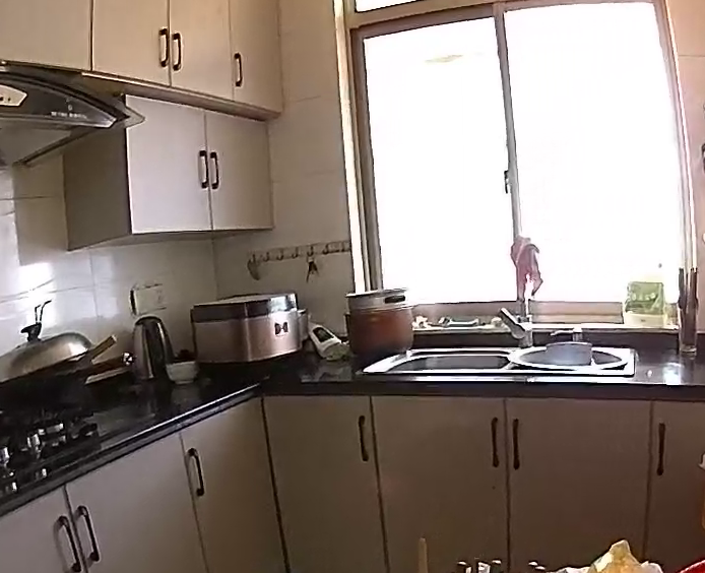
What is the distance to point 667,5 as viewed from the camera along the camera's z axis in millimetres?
1755

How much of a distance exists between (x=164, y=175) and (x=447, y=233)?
101.6 cm

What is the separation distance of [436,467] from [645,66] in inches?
59.84

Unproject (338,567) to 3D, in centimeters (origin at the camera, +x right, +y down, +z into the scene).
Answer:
(-5.1, 85.8, 178.4)

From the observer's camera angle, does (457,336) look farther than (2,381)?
Yes

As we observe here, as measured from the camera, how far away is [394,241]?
2357 millimetres

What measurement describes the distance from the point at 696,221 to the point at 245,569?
172.1cm

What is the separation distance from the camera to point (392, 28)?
2294 millimetres

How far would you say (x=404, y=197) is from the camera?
233.0 cm

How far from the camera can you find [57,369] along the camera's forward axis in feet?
4.52

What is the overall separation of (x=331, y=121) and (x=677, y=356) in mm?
1449

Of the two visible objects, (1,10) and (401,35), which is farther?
(401,35)

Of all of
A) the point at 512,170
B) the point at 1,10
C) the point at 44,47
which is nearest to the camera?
the point at 1,10

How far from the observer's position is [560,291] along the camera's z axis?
2.08 metres

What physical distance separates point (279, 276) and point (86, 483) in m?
1.32

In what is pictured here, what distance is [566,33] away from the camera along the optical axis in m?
2.01

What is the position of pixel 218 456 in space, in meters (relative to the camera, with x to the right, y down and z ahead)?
(-0.369, 0.450, 1.630)

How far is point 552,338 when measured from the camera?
6.277 ft

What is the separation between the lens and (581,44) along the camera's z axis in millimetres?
1990

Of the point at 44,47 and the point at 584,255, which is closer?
the point at 44,47

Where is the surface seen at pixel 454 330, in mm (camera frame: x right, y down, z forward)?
(349, 149, 2129)

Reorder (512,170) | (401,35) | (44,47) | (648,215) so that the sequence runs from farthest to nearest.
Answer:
(401,35) → (512,170) → (648,215) → (44,47)

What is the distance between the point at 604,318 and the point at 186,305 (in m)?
1.53
